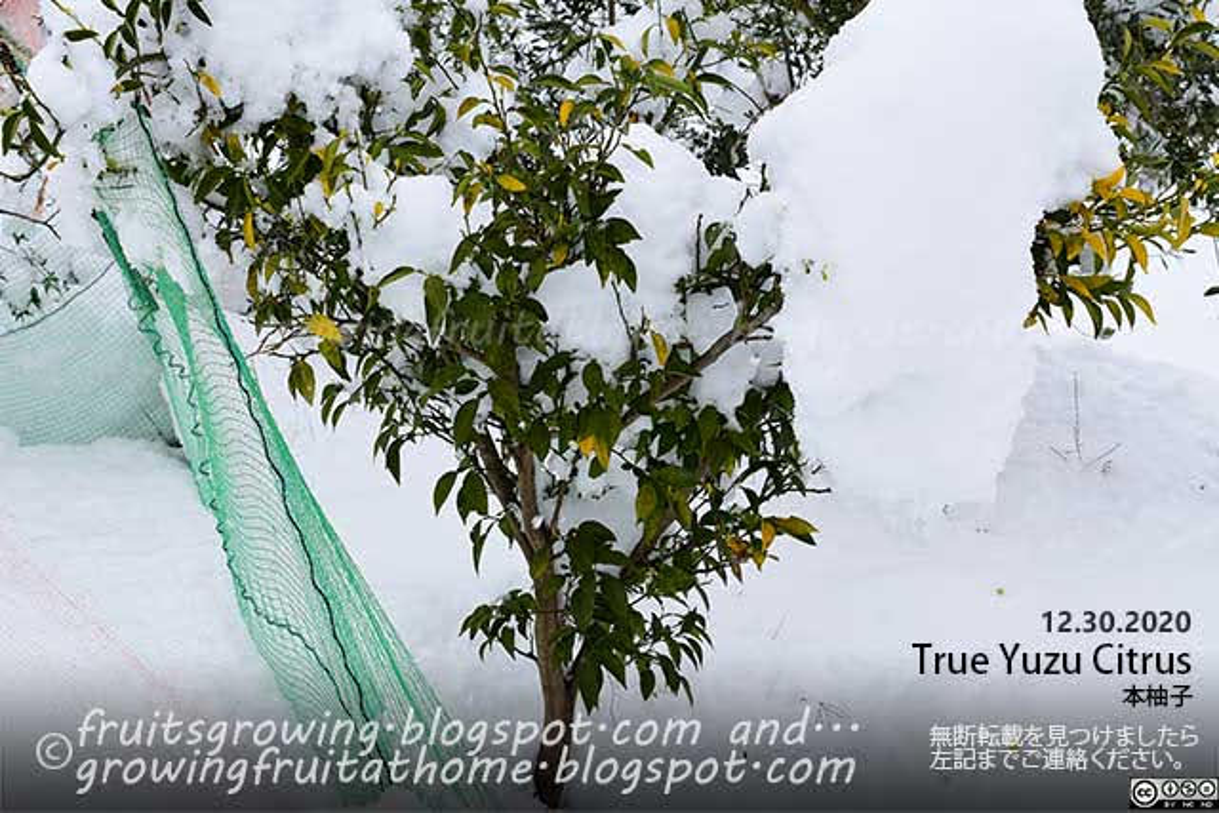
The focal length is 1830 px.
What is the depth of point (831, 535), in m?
3.600
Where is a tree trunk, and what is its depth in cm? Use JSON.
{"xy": [551, 701], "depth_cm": 271.9}
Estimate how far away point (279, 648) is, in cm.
259.7
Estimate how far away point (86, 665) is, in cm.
302.4
